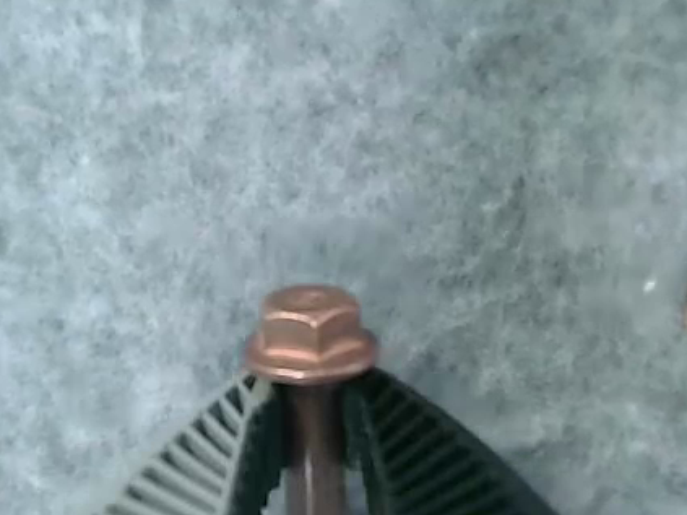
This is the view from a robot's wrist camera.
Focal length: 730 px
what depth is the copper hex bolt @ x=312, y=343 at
Roughly 10.5 centimeters
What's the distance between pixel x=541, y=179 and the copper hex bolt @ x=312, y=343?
Roughly 6.1 centimeters
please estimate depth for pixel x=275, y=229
Roughly 13.3 centimeters
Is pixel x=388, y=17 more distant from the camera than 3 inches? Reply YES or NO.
YES
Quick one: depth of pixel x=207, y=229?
Roughly 13.2 centimeters
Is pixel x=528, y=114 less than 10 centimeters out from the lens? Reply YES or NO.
NO
